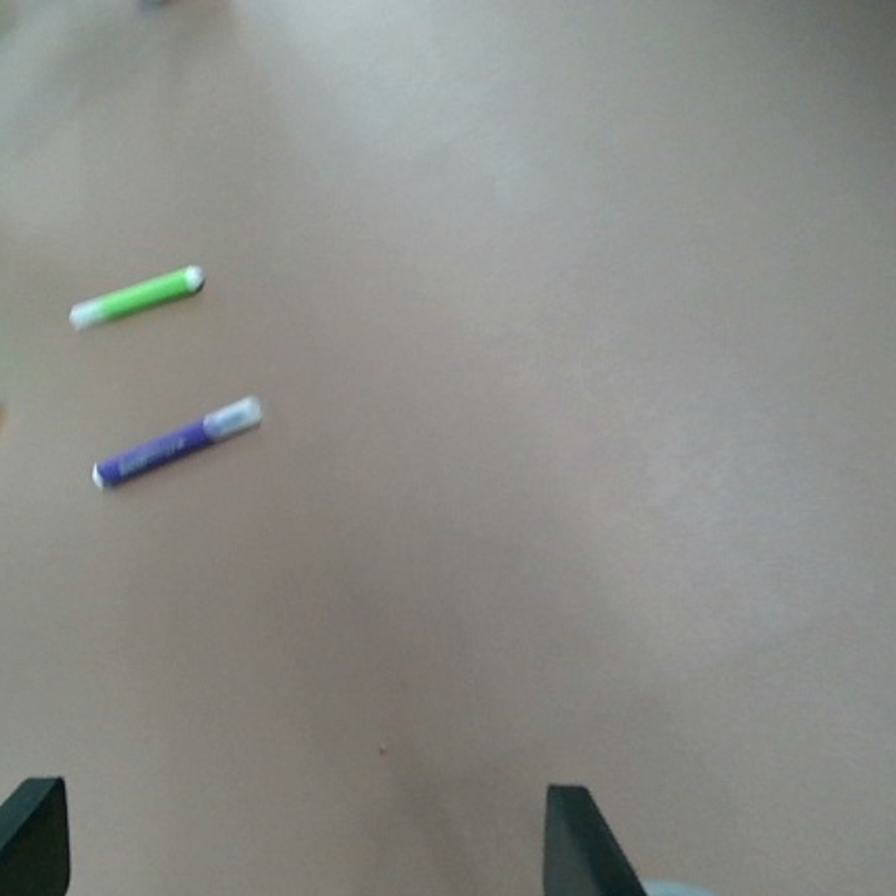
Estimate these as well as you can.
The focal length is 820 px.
Is the separation between the blue marker and the tool tip below 0.16 meters? True or false?
false

